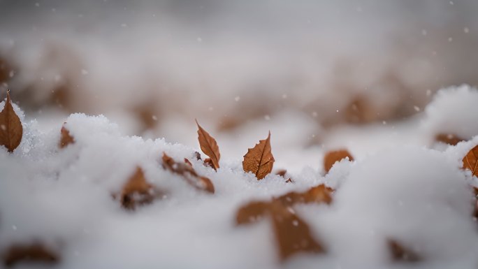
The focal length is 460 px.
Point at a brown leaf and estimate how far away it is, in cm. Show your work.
Pixel: (285, 200)
Endpoints: (235, 216), (332, 190)
Size in the image = √((332 - 235)² + (216 - 190)²) = 100 px
Actual size ≈ 5.6 cm
Distance from the camera = focal length × actual size / size in the image = 460 × 5.6 / 100 = 25.8 cm
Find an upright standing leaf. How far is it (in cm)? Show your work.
Pixel: (209, 146)
Endpoints: (196, 120), (218, 168)
Size in the image = √((218 - 196)² + (168 - 120)²) = 53 px
Actual size ≈ 3.6 cm
Distance from the camera = focal length × actual size / size in the image = 460 × 3.6 / 53 = 31.2 cm
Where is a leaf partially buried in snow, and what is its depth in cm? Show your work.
Pixel: (287, 219)
Endpoints: (235, 216), (329, 202)
Size in the image = √((329 - 235)² + (216 - 202)²) = 95 px
Actual size ≈ 5.0 cm
Distance from the camera = focal length × actual size / size in the image = 460 × 5.0 / 95 = 24.2 cm
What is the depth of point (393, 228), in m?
0.243
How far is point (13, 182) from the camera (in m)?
0.259
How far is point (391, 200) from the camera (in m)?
0.250
